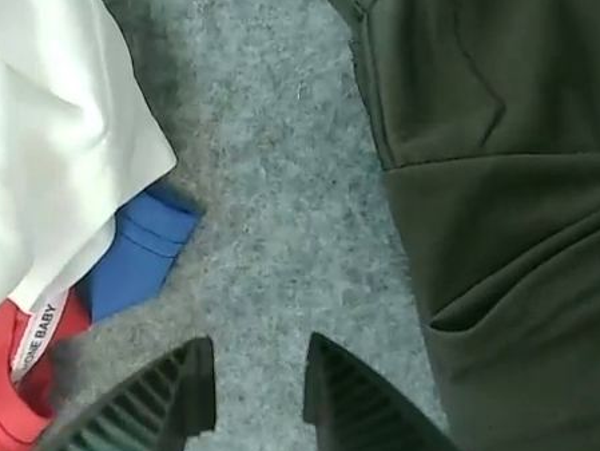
**I want to know how far point 63,260 is from the camera.
a. 11 cm
b. 17 cm
c. 28 cm
d. 45 cm**
b.

**What's the camera depth reading for point 68,307?
a. 20 cm
b. 40 cm**
a.

**Tell me how far into the scene point 428,88 sits, measured from the camera.
a. 34 cm
b. 13 cm
c. 21 cm**
c.

**What distance is there between point 63,260 and point 428,88?
a. 13 cm
b. 8 cm**
a.

**Which of point 75,7 and point 548,167 is at the greater distance from the camera?
a. point 548,167
b. point 75,7**
a.

**How far are point 548,167 and point 68,307 from each other?
a. 17 cm
b. 35 cm**
a.

**Give me the range from the camera to point 565,266.
a. 100 cm
b. 46 cm
c. 21 cm**
c.

**how far away is point 386,55 from the camera in this shot
a. 36 cm
b. 21 cm**
b.

